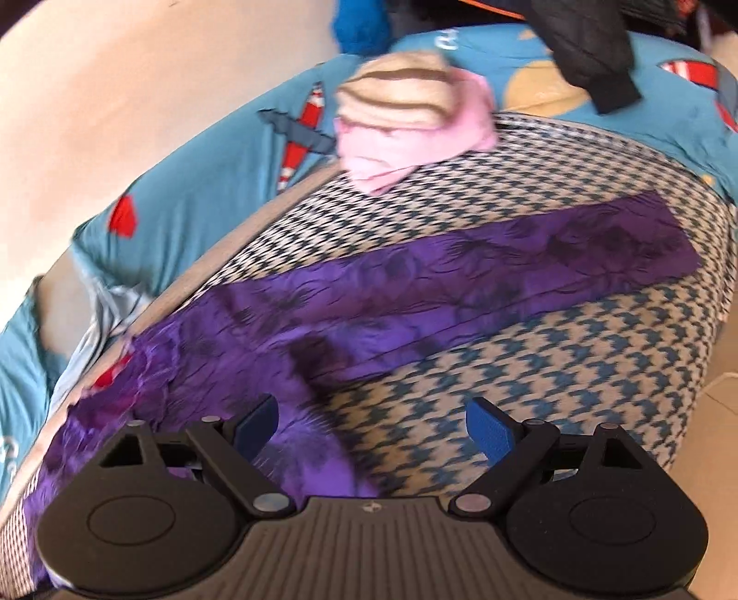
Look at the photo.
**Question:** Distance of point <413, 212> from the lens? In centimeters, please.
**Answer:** 35.7 centimeters.

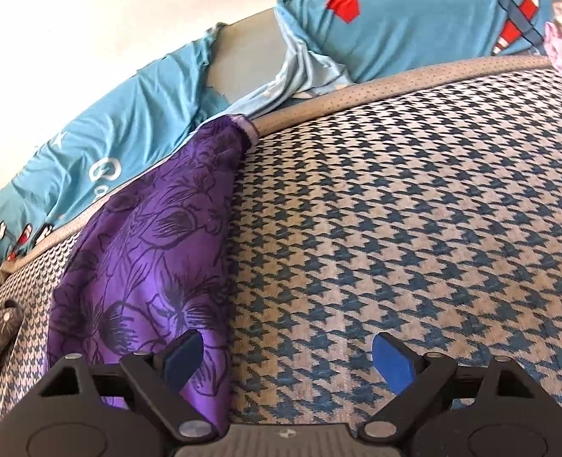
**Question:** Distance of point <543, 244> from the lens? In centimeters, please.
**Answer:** 16.7 centimeters.

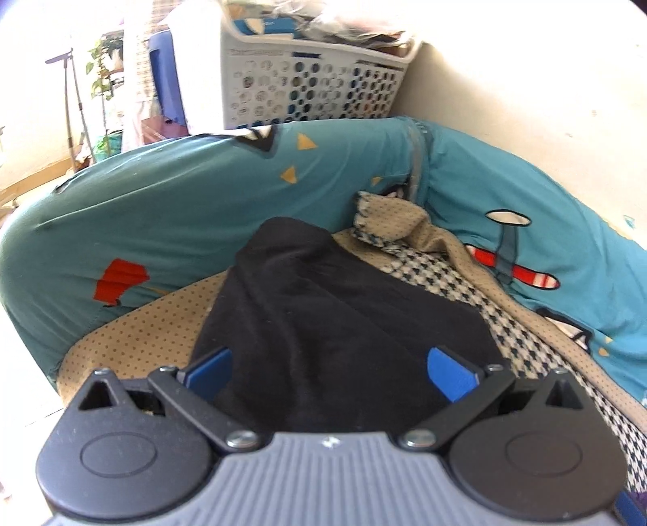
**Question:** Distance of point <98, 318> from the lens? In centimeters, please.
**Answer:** 22.3 centimeters.

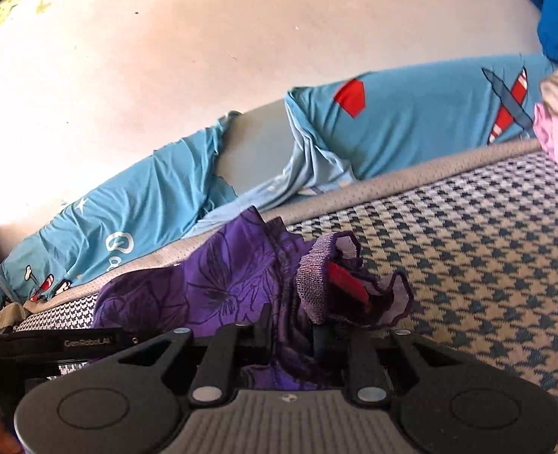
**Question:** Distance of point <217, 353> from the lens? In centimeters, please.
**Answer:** 7.3 centimeters.

